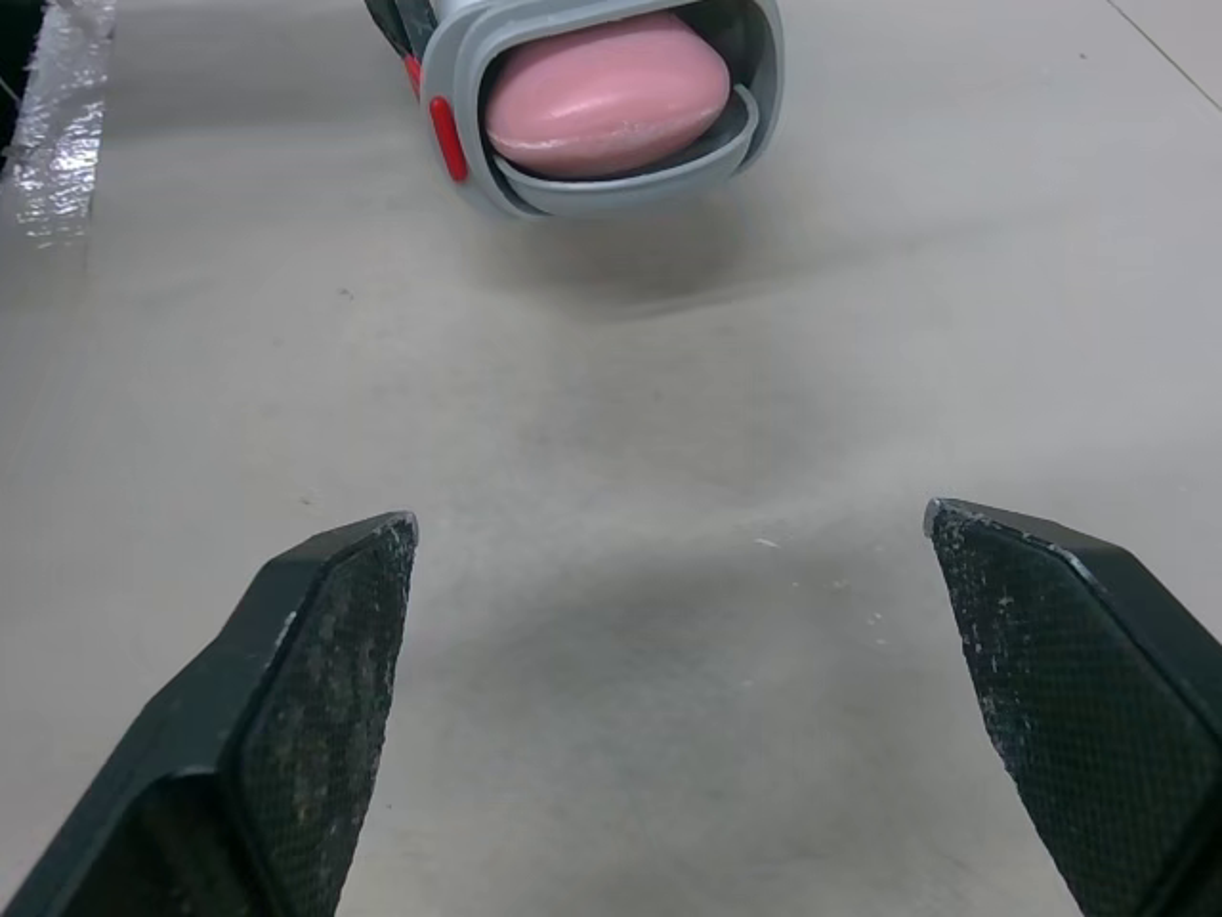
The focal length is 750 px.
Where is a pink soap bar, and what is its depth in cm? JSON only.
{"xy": [604, 100], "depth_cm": 13.5}
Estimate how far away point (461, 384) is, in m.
0.182
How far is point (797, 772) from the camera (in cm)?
13.1
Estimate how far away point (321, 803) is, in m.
0.067
